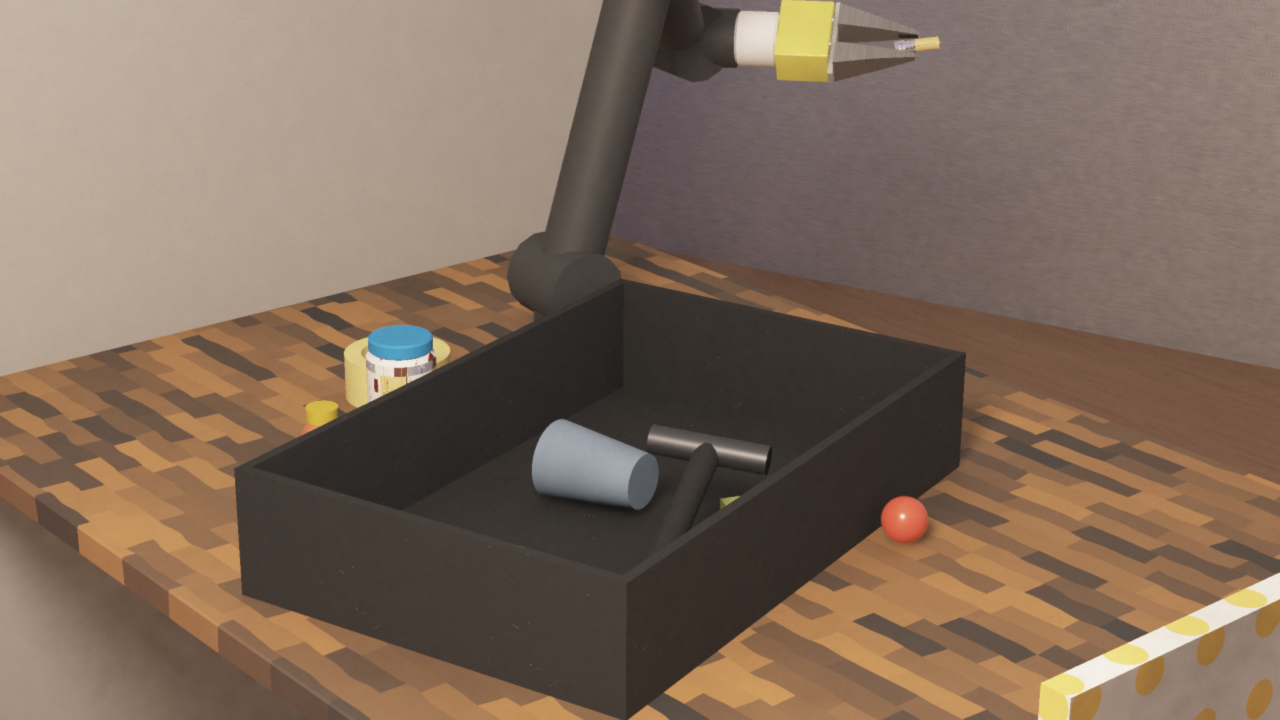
What's the distance between the ball at (904, 519) and the battery at (918, 44)? Answer: About 0.73m apart.
Which object has the greater depth, the ball at (904, 519) or the battery at (918, 44)? Answer: The battery is more distant.
In this picture, how far from the camera is the point at (253, 446)? Answer: Its depth is about 2.34m.
Who's farther from the camera here, the cup at (592, 468) or the point at (773, 166)? Answer: The point at (773, 166) is deeper.
does the camera sit more than 5m from the point at (430, 505) Answer: No
Depth of the point at (831, 327) from the viewer? Answer: Roughly 2.32m.
